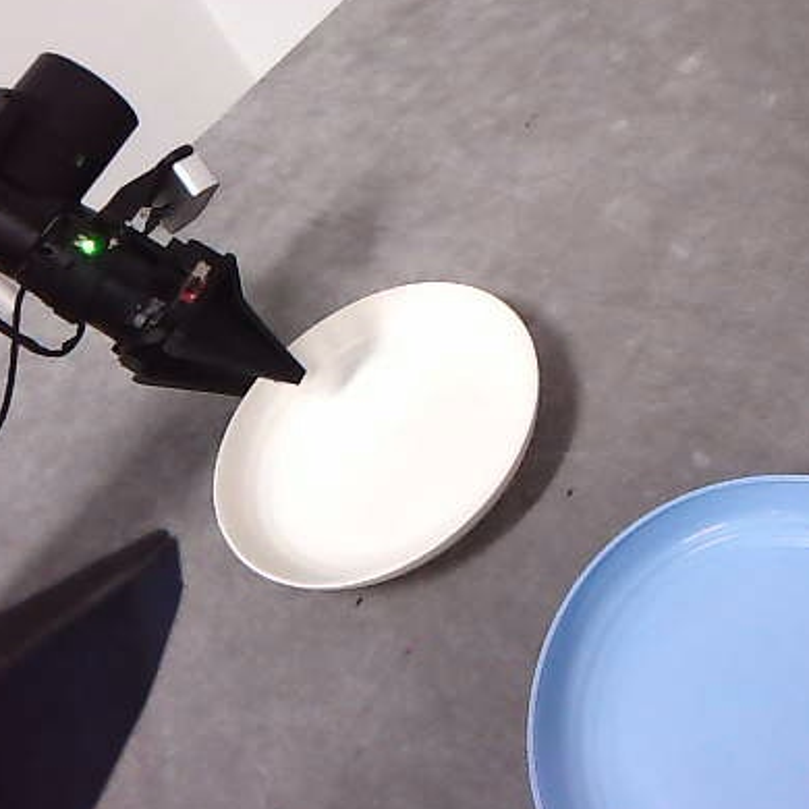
Q1. Is the white plate at (355,469) sitting left or right of the fingertips?
(1) left
(2) right
A1. 1

Q2. If the gripper were to line up with the blue plate at (716,693), would it shift left or right?
(1) left
(2) right
A2. 2

Q3. Does the TCP fall short of the white plate at (355,469) after 83 cm along its heading?
(1) Yes
(2) No
A3. 2

Q4. would 30 cm of forward travel leave the gripper short of the blue plate at (716,693)
(1) No
(2) Yes
A4. 1

